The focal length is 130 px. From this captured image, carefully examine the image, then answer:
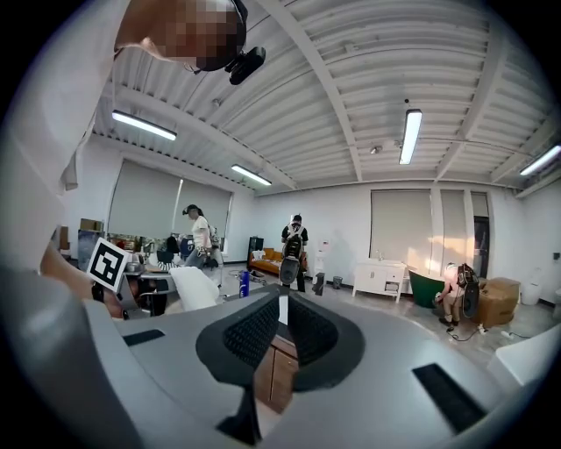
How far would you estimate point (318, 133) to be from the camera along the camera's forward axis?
200.1 centimetres

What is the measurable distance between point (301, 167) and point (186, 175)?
132.65 inches

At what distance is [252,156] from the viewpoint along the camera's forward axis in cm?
270.9

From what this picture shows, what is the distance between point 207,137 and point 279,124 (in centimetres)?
130.3

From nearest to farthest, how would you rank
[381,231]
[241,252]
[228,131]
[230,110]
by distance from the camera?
[230,110], [228,131], [381,231], [241,252]

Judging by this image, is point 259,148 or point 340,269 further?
point 340,269

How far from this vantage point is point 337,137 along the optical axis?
2007mm

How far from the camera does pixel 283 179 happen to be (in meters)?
3.700

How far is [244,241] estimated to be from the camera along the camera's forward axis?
5234 mm

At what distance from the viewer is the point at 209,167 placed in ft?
11.372

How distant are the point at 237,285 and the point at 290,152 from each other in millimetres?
3283

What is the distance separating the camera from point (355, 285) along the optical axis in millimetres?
2581

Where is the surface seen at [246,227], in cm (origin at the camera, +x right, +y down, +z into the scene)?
(-149.4, 12.6, 523.4)

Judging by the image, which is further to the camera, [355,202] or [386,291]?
[355,202]

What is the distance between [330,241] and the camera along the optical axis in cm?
366.1

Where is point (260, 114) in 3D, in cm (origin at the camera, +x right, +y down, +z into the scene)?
(-35.2, -169.1, 167.2)

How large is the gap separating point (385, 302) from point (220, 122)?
15.332ft
